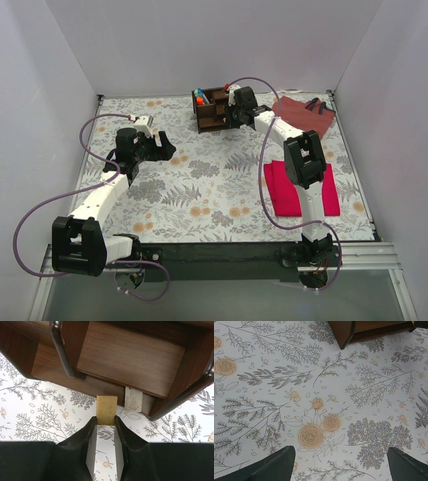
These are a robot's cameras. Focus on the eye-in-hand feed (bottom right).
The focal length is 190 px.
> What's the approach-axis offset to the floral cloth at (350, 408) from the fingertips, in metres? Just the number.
0.150
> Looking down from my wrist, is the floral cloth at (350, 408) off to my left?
no
